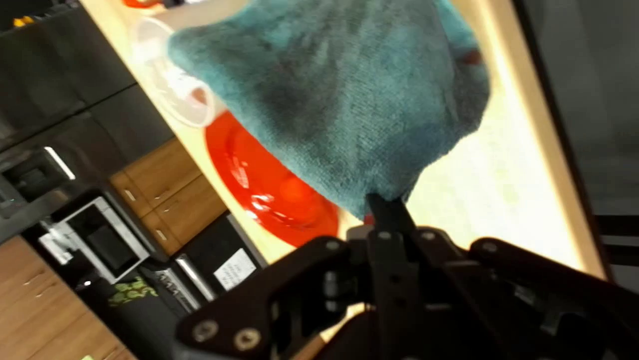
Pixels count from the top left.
the depth at the spot at pixel x=344, y=147 in inches? Round it. Format: JSON
Answer:
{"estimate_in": 6}
How far back from the lens is the spot at pixel x=182, y=292 in inches? Round it. Format: JSON
Answer:
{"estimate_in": 108}
From this vantage point, how far off is the spot at pixel x=287, y=114 in inches? Round it. Format: JSON
Answer:
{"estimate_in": 7}
